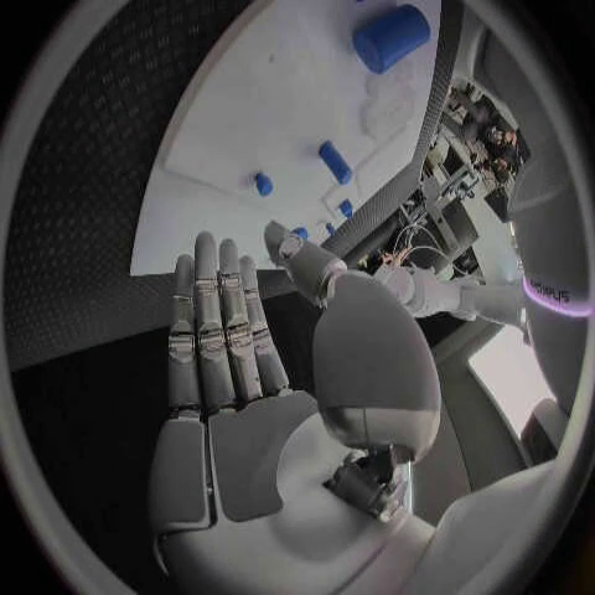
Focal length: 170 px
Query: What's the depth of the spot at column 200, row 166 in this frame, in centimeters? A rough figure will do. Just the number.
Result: 10
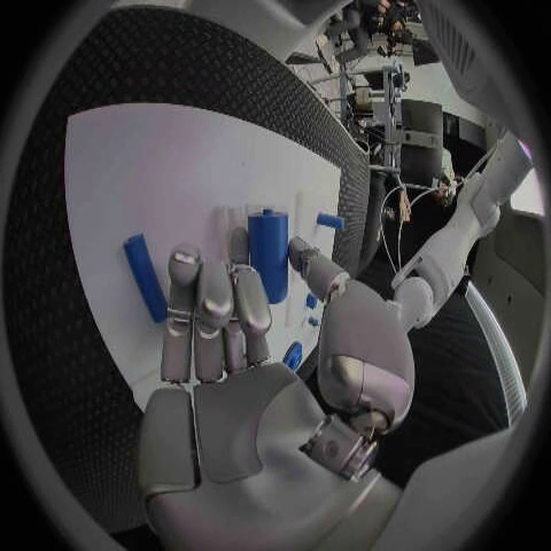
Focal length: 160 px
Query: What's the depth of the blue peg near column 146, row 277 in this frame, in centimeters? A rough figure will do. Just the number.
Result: 8
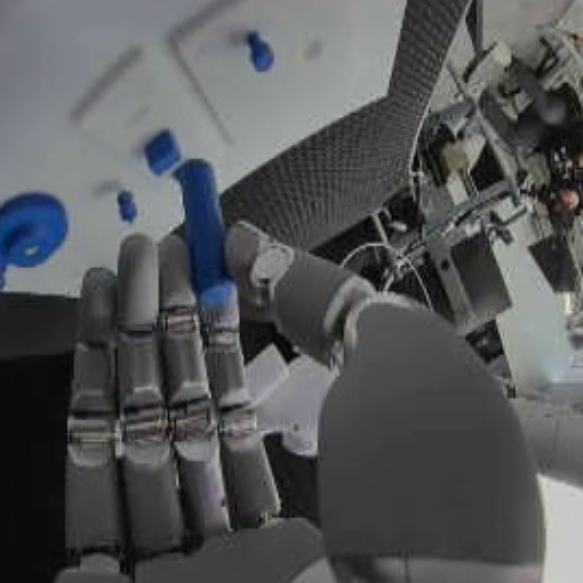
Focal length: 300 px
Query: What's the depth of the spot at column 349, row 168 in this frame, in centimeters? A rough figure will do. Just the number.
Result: 41
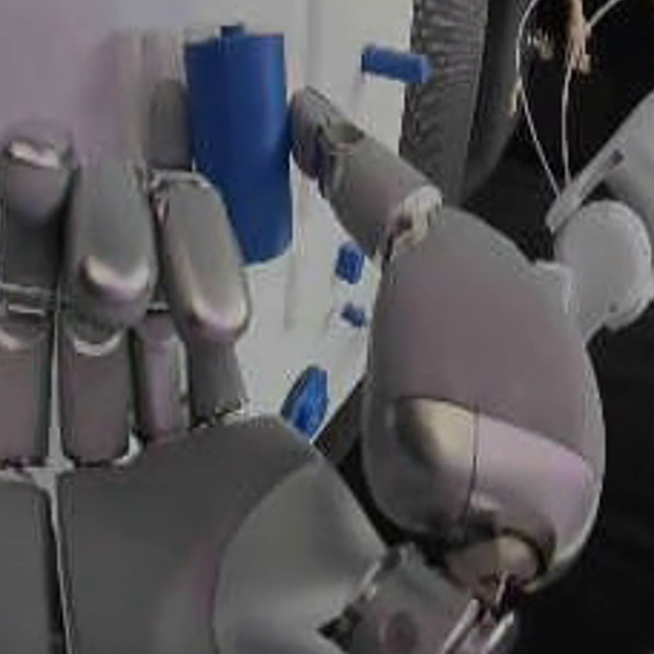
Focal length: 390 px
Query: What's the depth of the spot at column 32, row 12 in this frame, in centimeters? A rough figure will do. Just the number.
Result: 7
